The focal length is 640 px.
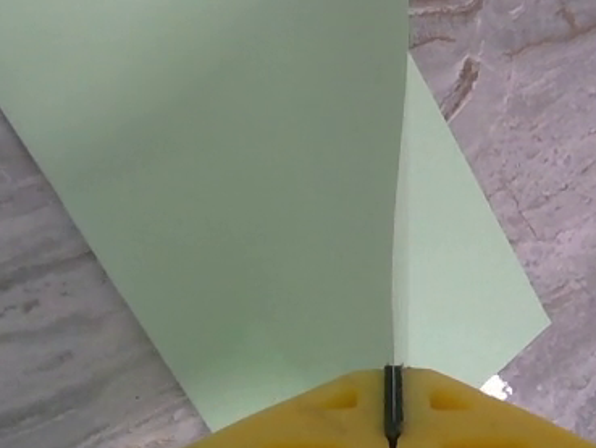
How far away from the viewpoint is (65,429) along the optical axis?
13.7cm

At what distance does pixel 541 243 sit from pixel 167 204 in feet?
0.352

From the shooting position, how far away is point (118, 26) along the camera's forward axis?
14.4cm

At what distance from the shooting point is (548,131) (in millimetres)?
184

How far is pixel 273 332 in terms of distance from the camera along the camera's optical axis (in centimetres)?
15.3

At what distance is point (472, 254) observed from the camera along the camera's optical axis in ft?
0.566

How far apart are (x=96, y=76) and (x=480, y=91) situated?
0.102 m

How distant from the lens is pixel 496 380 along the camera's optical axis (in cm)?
17.3

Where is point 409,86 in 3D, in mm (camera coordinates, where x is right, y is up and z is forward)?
(30, 37, 169)

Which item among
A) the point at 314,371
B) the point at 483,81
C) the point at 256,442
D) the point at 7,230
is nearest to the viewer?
the point at 256,442

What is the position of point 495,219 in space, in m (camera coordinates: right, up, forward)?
(0.056, 0.001, 0.176)

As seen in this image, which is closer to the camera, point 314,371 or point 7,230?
point 7,230

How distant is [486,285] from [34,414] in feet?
0.369

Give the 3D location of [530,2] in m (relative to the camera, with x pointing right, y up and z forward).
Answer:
(0.072, 0.069, 0.185)

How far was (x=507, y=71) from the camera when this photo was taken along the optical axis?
0.180 m

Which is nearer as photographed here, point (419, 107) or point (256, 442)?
point (256, 442)

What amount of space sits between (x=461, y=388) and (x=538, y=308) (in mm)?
110

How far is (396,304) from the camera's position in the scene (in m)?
0.164

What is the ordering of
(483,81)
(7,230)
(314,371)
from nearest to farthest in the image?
(7,230), (314,371), (483,81)

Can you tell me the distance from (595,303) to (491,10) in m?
0.095

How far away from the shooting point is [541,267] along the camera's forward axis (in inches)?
7.12

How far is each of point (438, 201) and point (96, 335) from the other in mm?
90

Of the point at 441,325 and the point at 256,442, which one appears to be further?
the point at 441,325
